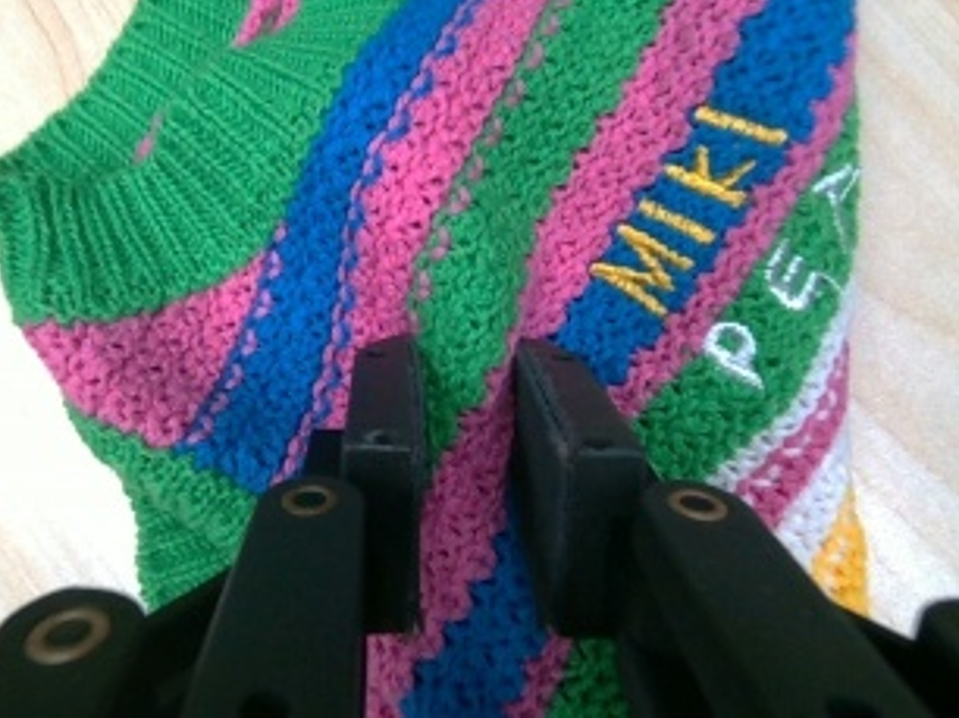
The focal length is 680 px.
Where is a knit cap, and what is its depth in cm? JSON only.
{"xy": [484, 158], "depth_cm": 9.6}
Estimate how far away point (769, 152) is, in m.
0.095
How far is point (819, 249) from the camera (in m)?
0.095
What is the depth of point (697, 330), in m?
0.095
